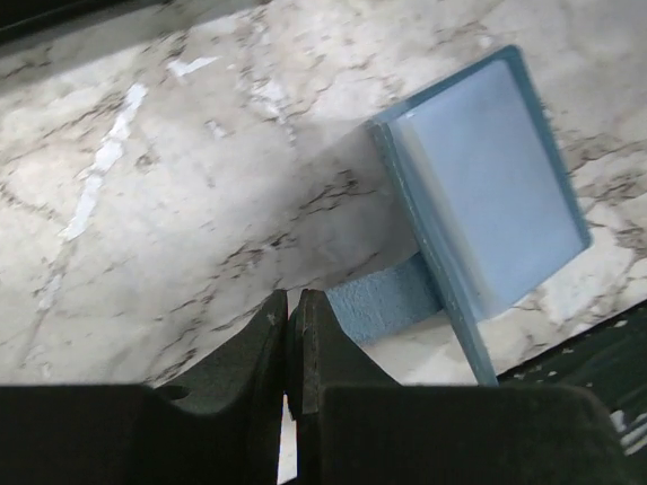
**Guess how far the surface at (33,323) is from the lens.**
Roughly 0.177 m from the viewpoint.

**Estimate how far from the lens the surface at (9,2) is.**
About 0.135 m from the camera.

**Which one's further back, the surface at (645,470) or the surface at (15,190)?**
The surface at (645,470) is the more distant one.

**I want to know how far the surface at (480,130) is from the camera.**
0.216 m from the camera.

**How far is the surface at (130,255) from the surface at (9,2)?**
Straight line: 0.089 m.

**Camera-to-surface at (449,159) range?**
Estimated at 0.211 m.

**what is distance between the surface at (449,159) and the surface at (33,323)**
I get 0.177 m.

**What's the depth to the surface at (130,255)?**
The depth is 0.185 m.

